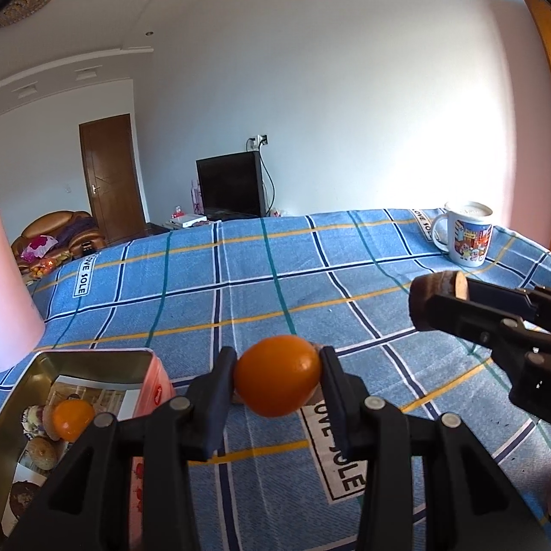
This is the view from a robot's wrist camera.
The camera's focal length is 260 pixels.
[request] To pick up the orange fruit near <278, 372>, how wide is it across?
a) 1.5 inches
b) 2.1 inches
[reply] a
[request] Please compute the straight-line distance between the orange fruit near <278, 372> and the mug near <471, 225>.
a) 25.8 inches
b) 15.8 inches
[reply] b
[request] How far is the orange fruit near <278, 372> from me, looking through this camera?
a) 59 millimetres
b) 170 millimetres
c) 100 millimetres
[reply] c
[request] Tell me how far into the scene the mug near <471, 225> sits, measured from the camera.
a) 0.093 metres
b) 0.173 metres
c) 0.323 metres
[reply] c
